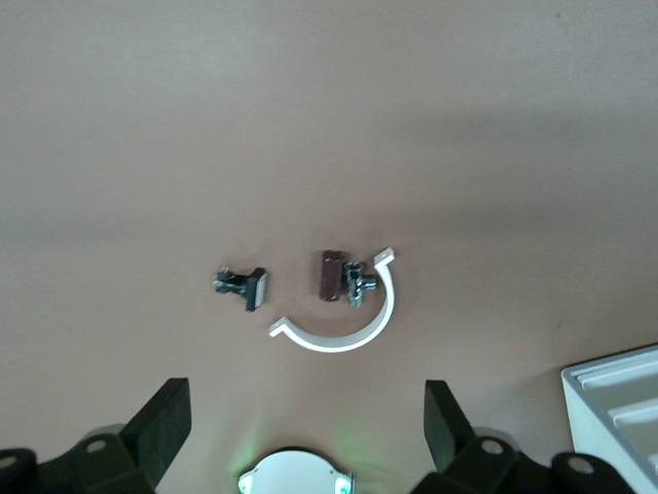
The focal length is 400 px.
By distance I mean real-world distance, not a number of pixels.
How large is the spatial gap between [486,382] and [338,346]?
0.237 meters

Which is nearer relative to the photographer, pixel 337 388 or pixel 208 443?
pixel 337 388

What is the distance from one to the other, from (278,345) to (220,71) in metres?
0.362

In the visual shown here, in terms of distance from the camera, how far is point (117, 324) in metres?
0.561

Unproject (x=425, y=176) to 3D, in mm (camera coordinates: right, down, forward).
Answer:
(111, -89, 475)

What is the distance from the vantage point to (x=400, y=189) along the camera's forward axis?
0.481 metres

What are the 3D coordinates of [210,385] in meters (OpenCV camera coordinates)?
(-0.185, 0.203, 0.603)

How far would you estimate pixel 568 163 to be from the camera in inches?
18.37

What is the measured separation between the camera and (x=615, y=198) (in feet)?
1.584

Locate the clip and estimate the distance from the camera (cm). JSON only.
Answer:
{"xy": [245, 285], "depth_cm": 51.4}

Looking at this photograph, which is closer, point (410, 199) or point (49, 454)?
point (410, 199)

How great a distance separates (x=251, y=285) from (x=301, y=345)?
127mm

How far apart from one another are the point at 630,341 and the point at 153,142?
694 mm

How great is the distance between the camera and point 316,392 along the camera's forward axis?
1.990 feet

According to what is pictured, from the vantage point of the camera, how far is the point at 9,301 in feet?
1.794

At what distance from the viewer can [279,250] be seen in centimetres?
51.4

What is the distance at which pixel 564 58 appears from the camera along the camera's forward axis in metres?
0.422

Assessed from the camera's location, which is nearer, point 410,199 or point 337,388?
point 410,199
